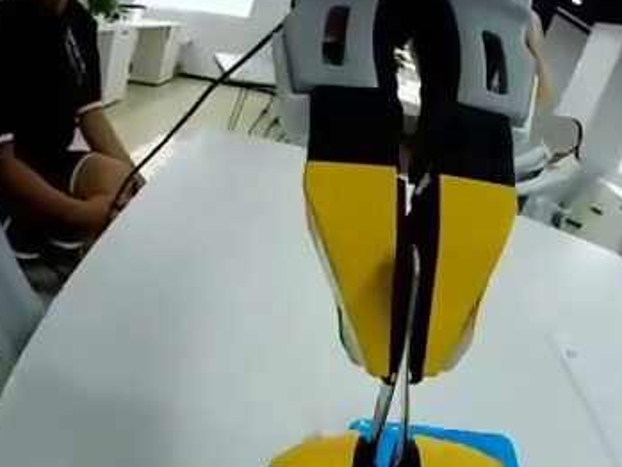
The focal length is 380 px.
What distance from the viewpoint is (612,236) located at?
7.865 ft

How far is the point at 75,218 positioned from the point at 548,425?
2.781 ft

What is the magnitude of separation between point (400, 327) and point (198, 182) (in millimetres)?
500

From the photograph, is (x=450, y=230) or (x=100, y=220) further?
(x=100, y=220)

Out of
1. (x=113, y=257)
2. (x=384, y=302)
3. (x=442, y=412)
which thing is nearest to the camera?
(x=384, y=302)

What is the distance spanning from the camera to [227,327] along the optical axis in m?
0.319

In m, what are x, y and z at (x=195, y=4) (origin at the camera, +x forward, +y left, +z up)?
(3.784, 1.526, 2.729)

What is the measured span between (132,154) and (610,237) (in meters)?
3.699

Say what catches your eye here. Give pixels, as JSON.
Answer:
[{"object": "tweezers", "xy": [391, 401]}]

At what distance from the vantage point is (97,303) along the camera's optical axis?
29.6 centimetres

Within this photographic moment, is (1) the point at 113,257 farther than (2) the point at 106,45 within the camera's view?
No

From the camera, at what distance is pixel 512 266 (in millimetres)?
570

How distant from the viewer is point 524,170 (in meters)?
1.987

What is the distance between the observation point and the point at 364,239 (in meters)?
0.079

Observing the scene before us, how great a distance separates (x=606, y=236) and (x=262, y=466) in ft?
11.160

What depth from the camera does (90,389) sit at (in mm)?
226

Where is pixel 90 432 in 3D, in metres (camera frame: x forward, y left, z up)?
(0.198, 0.159, -0.126)

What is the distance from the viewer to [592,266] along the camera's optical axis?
2.303ft
